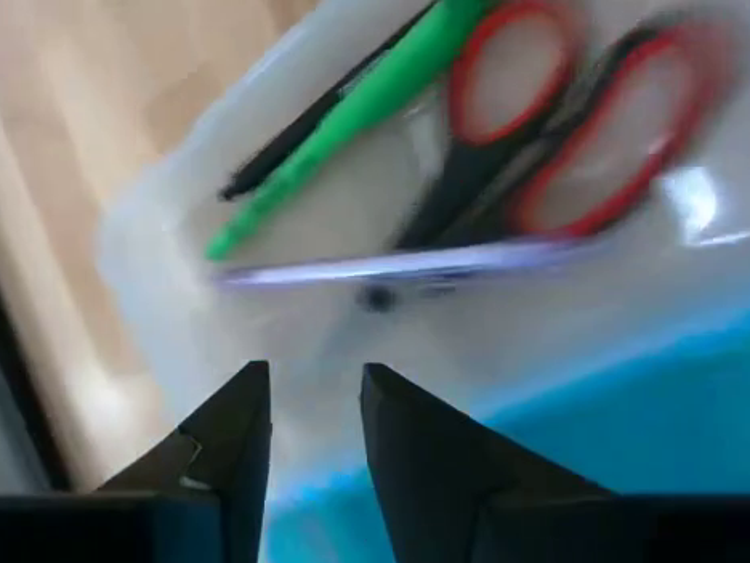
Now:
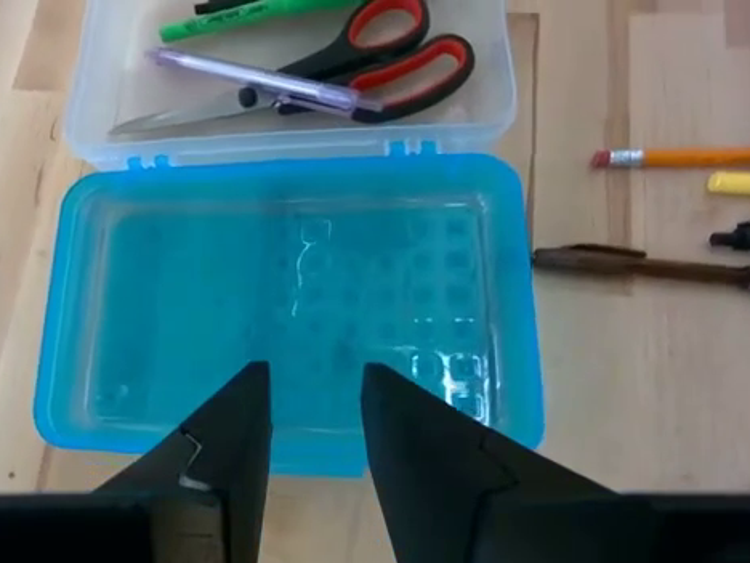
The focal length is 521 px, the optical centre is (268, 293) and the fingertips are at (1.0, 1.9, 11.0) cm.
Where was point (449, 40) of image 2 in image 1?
[650, 31]
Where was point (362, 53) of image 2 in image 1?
[498, 149]
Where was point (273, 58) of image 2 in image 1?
[369, 223]
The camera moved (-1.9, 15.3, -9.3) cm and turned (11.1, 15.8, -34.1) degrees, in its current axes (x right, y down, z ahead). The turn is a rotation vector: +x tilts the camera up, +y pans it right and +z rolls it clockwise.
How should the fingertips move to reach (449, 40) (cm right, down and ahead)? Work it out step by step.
In image 1: (650, 31)
Lens distortion: small
Corrected for the turn = (650, 31) rotated by (-11.1, -15.8, 34.1) degrees = (496, 342)
Parallax in y = 342 - 40 = 302 px
Pixels from centre = 342 - 293 = 49 px
Depth = (focal length * move down - pixels from centre * move ahead) / parallax = (521 * 15.3 - 49 * (-9.3)) / 302 = (7971.3 - (-455.7)) / 302 = 8427 / 302 = 27.9 cm
Right of the camera: about 9.8 cm
Down from the camera: about -13.7 cm
Offset = (right, down, depth) - fingertips = (9.8, -13.7, 27.9) - (1.0, 1.9, 11.0) = (8.8, -15.6, 16.9) cm
Between the fingers? no
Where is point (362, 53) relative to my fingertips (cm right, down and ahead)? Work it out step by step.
In image 1: (498, 149)
Lens distortion: small
Corrected for the turn = (498, 149) rotated by (-11.1, -15.8, 34.1) degrees = (355, 354)
Parallax in y = 354 - 53 = 301 px
Pixels from centre = 354 - 293 = 61 px
Depth = (focal length * move down - pixels from centre * move ahead) / parallax = (521 * 15.3 - 61 * (-9.3)) / 301 = (7971.3 - (-567.3)) / 301 = 8538.6 / 301 = 28.4 cm
Right of the camera = (x - centre x) * depth / focal length = (362 - 268) * 28.4 / 521 = 5.1 cm
Down from the camera = (y - centre y) * depth / focal length = (53 - 293) * 28.4 / 521 = -13.1 cm
Offset = (right, down, depth) - fingertips = (5.1, -13.1, 28.4) - (1.0, 1.9, 11.0) = (4.1, -15.0, 17.4) cm
Between the fingers? no
